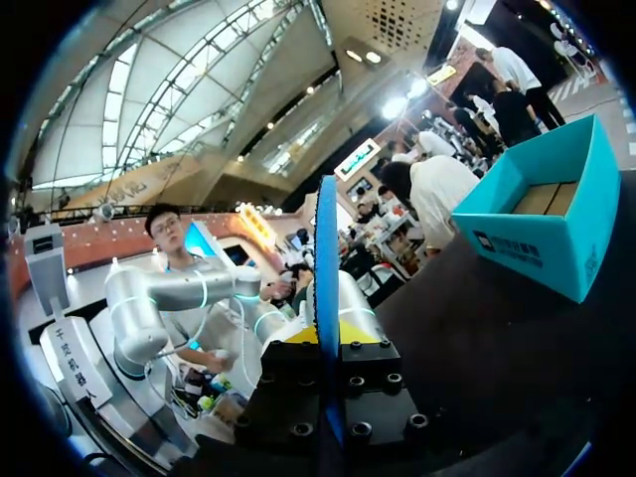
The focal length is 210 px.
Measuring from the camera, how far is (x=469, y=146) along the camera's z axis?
10.492ft

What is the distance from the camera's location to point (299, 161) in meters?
6.79

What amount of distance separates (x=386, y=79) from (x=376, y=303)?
623.7 centimetres

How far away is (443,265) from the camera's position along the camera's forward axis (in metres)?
0.59

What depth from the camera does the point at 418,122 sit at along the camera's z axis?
4720mm

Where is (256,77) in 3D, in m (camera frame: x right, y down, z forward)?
(-1.853, -4.125, 3.675)

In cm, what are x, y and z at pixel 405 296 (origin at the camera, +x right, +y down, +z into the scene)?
(24.0, 17.0, 63.9)

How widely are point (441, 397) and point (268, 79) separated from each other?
239.85 inches

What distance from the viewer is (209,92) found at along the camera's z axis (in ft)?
10.67

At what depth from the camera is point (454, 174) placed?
33.96 inches

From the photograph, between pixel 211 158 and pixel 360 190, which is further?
pixel 360 190

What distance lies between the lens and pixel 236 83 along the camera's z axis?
3.57 meters

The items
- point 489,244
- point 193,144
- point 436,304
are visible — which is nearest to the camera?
point 489,244

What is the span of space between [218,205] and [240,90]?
3.43 metres

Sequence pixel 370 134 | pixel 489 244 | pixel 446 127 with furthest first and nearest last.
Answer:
pixel 370 134
pixel 446 127
pixel 489 244

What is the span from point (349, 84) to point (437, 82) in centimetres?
265.4

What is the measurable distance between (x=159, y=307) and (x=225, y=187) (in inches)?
247.10

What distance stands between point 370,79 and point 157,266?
6758mm

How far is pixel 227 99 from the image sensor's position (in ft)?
12.44

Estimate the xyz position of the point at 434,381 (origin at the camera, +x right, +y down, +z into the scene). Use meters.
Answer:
(0.173, 0.231, 0.267)

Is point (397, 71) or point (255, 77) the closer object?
point (255, 77)

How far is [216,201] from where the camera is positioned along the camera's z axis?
5636 millimetres
